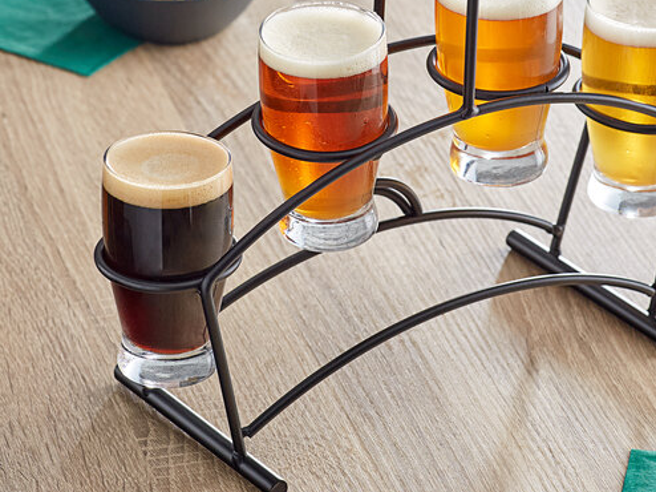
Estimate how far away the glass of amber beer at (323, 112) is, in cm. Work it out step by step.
Endpoints: (321, 2), (328, 252)
True span ≈ 12.3 cm
Apparent span = √((328 − 321)² + (252 − 2)²) = 250 px
Focal length ≈ 2500 px
Depth = focal length × true span ÷ apparent span = 2500 × 12.3 ÷ 250 = 123.0 cm
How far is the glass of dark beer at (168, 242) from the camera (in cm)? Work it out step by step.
Endpoints: (166, 131), (166, 388)
True span ≈ 12.7 cm
Apparent span = 388 − 131 = 257 px
Depth = focal length × true span ÷ apparent span = 2500 × 12.7 ÷ 257 = 123.5 cm
